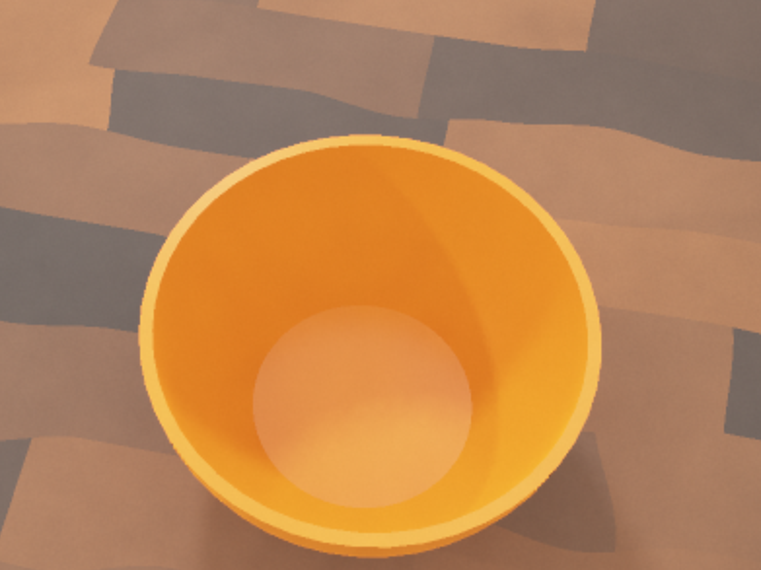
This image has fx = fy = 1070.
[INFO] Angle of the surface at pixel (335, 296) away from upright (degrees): 39 degrees
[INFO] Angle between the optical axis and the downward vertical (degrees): 30 degrees
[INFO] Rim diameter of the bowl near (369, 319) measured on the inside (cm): 9.9 cm
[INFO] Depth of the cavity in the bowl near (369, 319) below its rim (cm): 4.7 cm
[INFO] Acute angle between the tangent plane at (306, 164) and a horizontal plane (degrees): 85 degrees
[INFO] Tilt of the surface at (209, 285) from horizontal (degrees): 68 degrees
